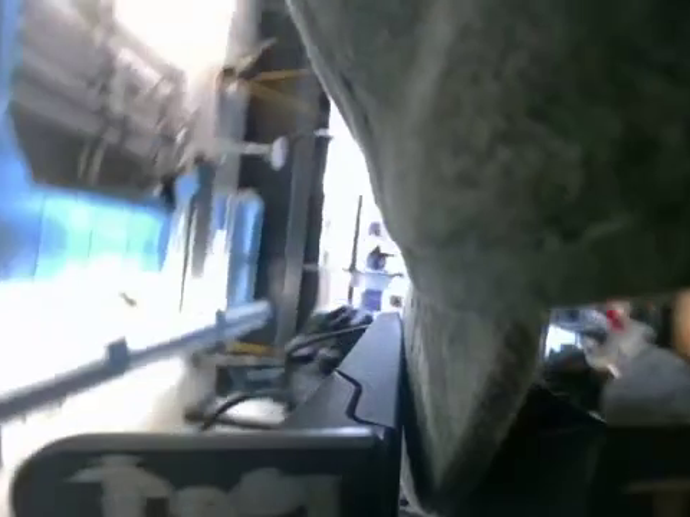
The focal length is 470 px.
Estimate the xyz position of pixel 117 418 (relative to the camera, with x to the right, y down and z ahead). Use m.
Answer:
(-1.086, 0.767, 2.294)

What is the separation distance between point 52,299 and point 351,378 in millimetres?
2074

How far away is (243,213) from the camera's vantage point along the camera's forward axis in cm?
380.8

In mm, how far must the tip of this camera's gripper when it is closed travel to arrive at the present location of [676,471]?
76

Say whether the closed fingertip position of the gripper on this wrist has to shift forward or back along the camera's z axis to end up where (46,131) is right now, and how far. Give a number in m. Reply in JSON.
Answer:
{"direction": "forward", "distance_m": 1.721}

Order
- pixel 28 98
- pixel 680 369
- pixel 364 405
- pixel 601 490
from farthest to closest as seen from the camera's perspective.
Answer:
pixel 28 98 → pixel 680 369 → pixel 364 405 → pixel 601 490

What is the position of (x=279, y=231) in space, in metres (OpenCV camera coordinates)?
(-0.535, -0.222, 3.939)

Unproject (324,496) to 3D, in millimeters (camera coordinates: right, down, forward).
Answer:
(-2, 18, 35)

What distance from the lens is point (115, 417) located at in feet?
7.487

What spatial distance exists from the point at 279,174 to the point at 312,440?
395.2cm

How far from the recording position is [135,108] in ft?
7.634

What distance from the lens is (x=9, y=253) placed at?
159.4cm

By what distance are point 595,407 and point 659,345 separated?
4.10 inches

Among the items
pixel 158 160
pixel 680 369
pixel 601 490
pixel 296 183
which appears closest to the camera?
pixel 601 490

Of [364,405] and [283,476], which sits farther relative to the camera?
[364,405]

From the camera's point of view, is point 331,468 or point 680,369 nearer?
point 331,468

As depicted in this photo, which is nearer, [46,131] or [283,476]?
[283,476]

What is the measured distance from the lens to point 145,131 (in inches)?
95.35

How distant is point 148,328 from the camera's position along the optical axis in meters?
2.506

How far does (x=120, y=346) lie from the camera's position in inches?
87.91

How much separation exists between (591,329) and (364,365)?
0.600 meters

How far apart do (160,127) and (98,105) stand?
0.476 metres

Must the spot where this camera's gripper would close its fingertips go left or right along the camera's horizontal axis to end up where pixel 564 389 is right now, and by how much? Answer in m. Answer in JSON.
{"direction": "right", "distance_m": 0.217}

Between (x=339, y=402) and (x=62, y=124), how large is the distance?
2.211 metres

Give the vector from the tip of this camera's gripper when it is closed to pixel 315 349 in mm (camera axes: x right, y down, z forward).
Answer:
(-49, 84, 421)

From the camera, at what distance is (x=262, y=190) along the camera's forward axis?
3883 millimetres

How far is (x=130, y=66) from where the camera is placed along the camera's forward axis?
7.366 feet
